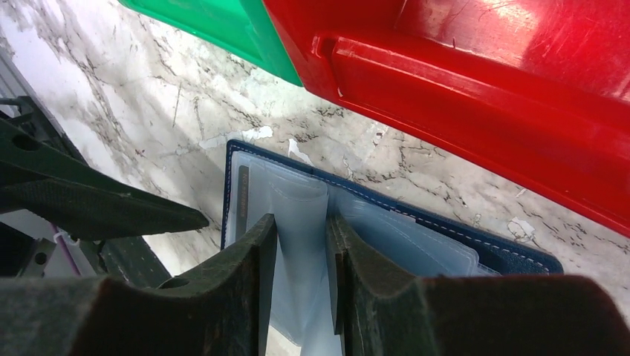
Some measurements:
Distance of point x=125, y=82 from the lens? Answer in a sentence.
Its depth is about 23.5 centimetres.
Distance of point x=511, y=269 from the lens? Answer in a sentence.
Its depth is about 11.3 centimetres.
Distance of point x=76, y=27 from the lens? Answer in a sentence.
Its depth is about 25.9 centimetres.
Distance of point x=452, y=47 from the lens? Answer in a sentence.
Its depth is about 10.7 centimetres.
Distance of point x=498, y=199 from the lens? Answer in a sentence.
Its depth is about 11.2 centimetres.
Distance of point x=511, y=240 from the lens? Answer in a sentence.
Its depth is about 11.3 centimetres.
Please tell me the depth of point x=596, y=198 as seen from the camera. Answer in a sentence.
It's about 6.9 centimetres away.
Now find how far point x=511, y=240 is from point x=76, y=27. Tell me briefly.
About 33.5 centimetres apart.
